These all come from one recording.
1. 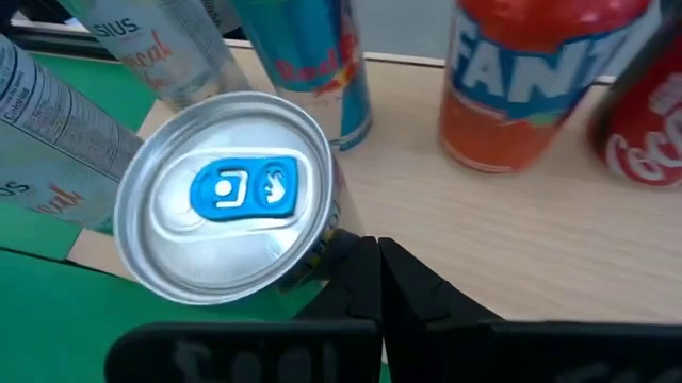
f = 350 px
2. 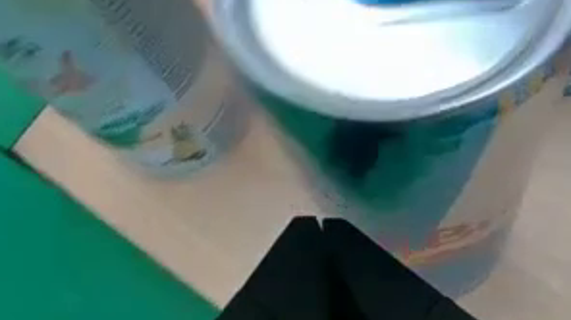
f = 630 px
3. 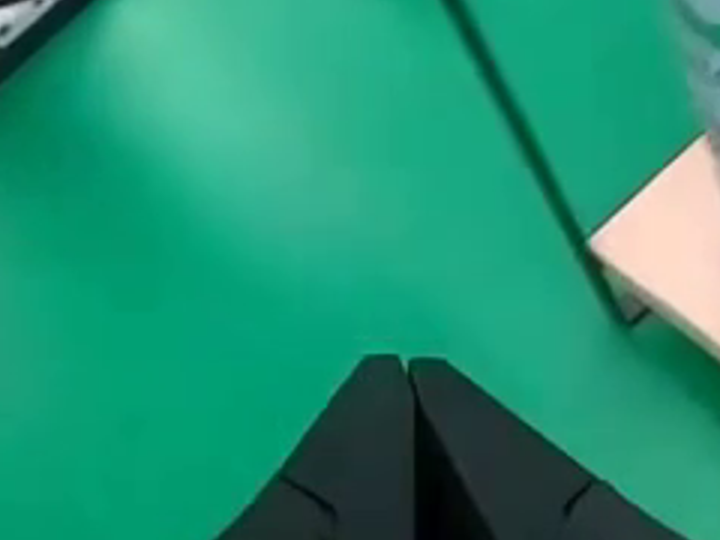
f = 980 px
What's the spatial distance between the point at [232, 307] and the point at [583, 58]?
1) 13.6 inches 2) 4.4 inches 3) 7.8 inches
3
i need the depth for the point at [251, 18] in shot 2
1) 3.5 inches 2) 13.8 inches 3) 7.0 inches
1
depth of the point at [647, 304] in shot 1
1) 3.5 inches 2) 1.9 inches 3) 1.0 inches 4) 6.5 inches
4
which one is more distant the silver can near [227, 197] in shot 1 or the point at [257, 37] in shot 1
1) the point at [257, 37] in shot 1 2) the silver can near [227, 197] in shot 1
1
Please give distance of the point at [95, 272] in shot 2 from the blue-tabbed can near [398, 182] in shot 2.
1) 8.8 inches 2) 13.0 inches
1
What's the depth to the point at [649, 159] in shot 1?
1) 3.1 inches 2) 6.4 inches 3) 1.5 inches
2
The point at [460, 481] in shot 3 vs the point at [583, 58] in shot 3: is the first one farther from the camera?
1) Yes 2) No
2
